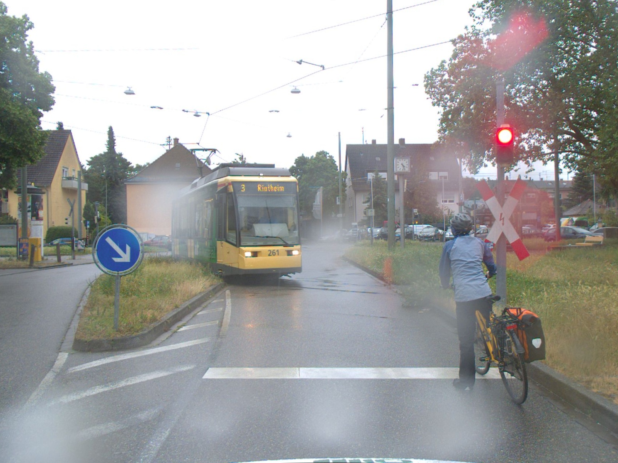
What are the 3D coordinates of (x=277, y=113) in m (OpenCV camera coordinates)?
(-1.21, -4.35, 24.05)

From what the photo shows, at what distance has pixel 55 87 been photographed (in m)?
29.8

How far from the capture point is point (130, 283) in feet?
44.4

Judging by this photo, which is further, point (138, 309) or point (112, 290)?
point (112, 290)

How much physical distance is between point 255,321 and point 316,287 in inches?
230

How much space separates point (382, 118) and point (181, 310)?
61.7 ft

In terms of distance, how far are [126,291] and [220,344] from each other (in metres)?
4.51

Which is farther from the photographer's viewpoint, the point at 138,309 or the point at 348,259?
the point at 348,259

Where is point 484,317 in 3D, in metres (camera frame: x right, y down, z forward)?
(1.78, 0.83, 6.27)

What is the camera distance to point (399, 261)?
19.1 meters

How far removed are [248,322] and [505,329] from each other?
4.46 metres

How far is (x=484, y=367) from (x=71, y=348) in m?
5.31

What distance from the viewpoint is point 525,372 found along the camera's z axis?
540 centimetres

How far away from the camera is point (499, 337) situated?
5.82 metres

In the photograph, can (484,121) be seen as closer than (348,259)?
No

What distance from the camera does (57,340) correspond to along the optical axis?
27.8 ft

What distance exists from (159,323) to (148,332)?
1.08 feet

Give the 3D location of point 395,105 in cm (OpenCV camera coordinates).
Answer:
(367, -512, 2633)

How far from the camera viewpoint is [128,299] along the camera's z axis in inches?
438

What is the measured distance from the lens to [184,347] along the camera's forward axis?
859 cm

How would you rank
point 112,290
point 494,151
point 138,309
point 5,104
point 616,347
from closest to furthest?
point 616,347 → point 138,309 → point 112,290 → point 5,104 → point 494,151

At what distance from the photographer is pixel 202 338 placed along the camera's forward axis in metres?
8.79

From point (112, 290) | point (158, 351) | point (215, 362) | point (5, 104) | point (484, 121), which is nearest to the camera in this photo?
point (158, 351)
